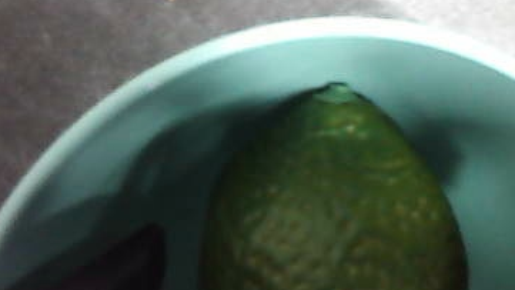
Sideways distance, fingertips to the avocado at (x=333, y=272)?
Left by 0.3 centimetres.
